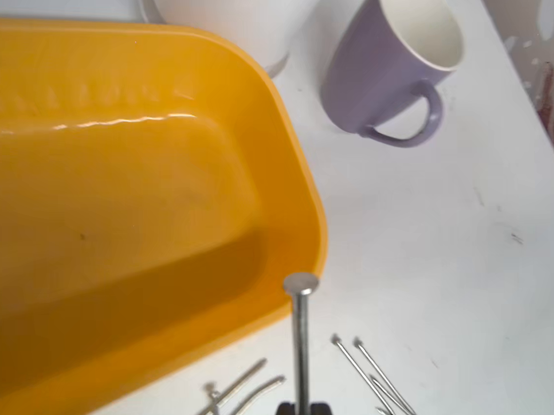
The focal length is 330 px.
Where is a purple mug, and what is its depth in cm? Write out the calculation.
Pixel: (398, 52)
Opposite edges: (343, 37), (447, 75)
Span in pixels = sqrt((447 - 343)^2 + (75 - 37)^2) = 111 px
Actual span ≈ 8.2 cm
Distance = focal length * actual span / span in pixels = 330 * 8.2 / 111 = 24.4 cm
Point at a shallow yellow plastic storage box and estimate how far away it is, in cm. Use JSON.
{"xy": [84, 218], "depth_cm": 19.5}
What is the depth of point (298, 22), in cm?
23.5
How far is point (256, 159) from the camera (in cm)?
23.4
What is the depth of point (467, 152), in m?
0.394
